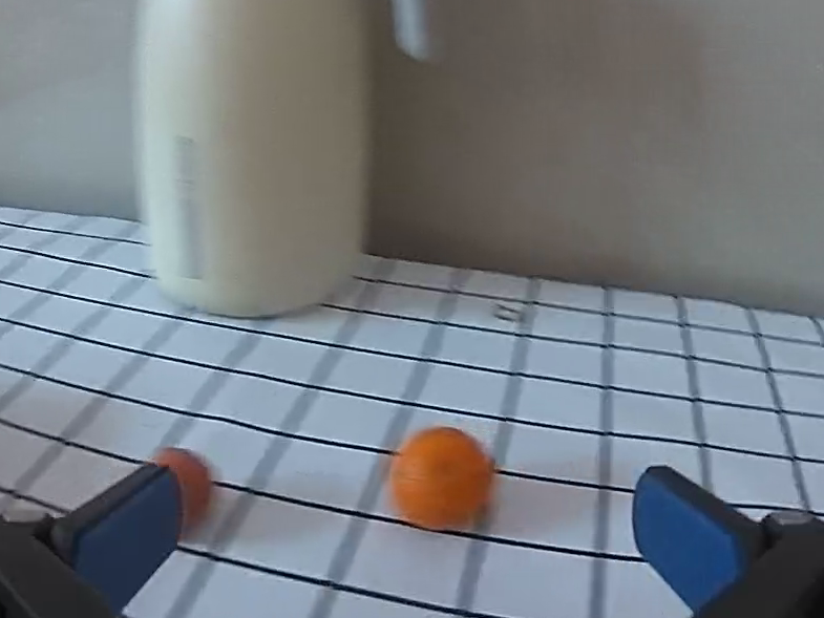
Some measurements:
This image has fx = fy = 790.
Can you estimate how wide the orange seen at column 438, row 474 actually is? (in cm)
4 centimetres
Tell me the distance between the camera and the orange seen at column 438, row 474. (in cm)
29 centimetres
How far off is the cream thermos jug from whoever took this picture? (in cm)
37 centimetres
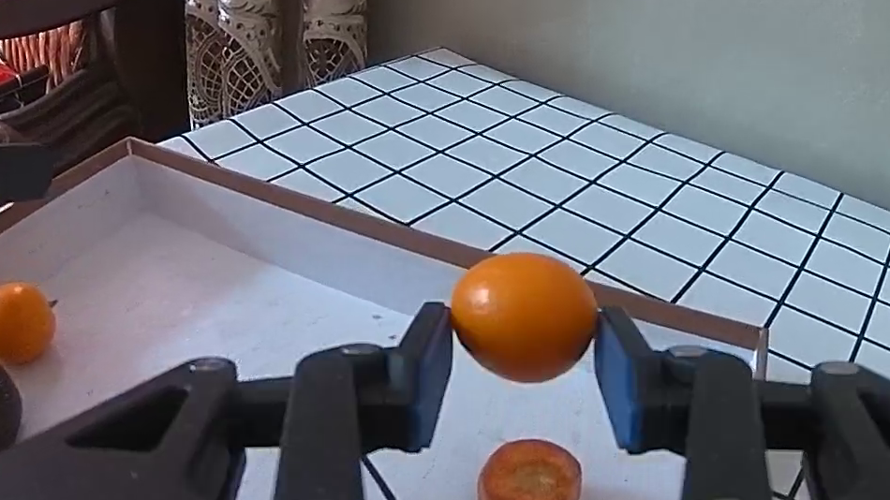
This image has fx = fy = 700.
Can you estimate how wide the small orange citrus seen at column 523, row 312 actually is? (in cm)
3 centimetres
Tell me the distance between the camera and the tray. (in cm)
32 centimetres
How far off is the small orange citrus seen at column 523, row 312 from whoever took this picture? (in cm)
14 centimetres
